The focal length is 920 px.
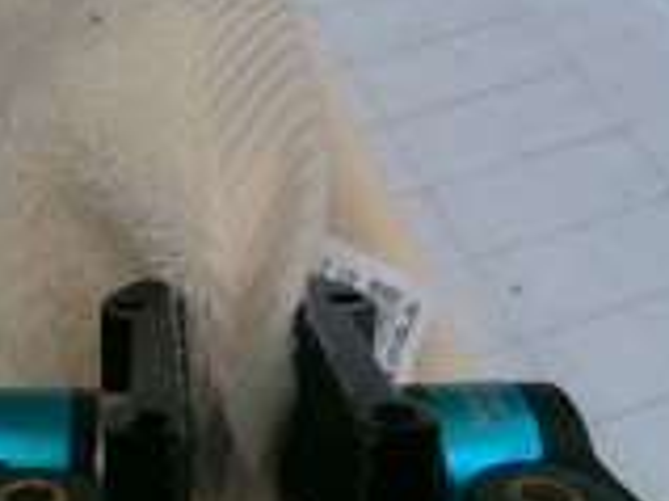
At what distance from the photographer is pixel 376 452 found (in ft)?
0.265

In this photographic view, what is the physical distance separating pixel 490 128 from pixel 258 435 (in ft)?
0.396

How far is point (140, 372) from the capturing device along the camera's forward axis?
8.6 cm

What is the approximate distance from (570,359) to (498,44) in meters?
0.081

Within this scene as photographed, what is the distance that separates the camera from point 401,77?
8.56 inches

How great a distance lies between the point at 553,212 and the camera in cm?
19.9

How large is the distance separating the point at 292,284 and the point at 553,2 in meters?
0.145

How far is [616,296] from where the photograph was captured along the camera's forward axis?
18.9 centimetres

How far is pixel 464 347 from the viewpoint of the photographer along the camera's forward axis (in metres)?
0.177

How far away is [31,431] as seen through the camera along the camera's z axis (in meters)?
0.080

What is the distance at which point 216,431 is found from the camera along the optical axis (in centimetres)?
11.0

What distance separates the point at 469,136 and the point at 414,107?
0.014 m

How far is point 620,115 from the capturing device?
0.216 meters

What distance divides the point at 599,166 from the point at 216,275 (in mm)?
116

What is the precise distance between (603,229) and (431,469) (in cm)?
12.5

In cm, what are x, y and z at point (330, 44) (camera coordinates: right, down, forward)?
(-0.2, -4.8, 22.2)

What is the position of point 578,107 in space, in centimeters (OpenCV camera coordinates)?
(5.1, -3.0, 21.6)

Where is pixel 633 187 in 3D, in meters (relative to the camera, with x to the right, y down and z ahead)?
(0.059, -0.012, 0.205)
